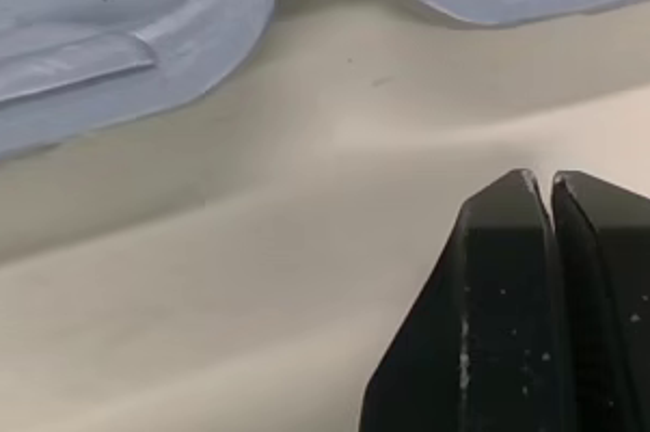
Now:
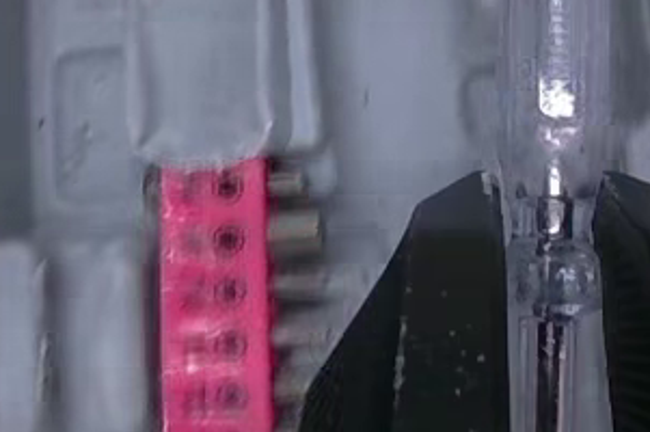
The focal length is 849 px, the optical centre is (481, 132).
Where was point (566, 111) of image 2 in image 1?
out of view
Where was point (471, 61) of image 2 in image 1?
out of view
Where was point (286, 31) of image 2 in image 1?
out of view
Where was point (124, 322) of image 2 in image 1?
out of view
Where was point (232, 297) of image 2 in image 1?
out of view
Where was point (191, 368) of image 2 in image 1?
out of view
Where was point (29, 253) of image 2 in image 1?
out of view
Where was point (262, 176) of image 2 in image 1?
out of view
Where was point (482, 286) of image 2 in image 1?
on the gripper
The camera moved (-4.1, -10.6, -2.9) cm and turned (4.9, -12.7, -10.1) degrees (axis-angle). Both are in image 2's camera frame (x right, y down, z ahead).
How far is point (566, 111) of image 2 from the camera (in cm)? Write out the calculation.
In image 1: out of view, so can't triangulate
Depth by eye ≈ 10.1 cm
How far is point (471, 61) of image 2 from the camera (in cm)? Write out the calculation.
In image 1: out of view, so can't triangulate
Depth by eye ≈ 14.3 cm
